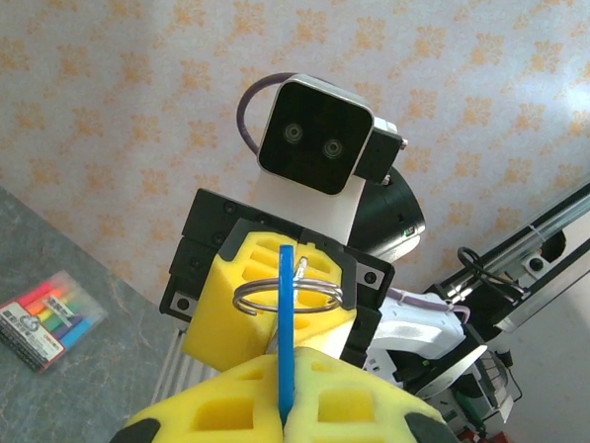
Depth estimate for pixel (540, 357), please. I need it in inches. 119.0
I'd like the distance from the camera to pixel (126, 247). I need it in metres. 0.730
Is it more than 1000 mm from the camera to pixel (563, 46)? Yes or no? no
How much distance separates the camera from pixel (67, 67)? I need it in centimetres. 60.4
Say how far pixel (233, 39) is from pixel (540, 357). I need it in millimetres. 3412
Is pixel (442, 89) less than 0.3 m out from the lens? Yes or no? no
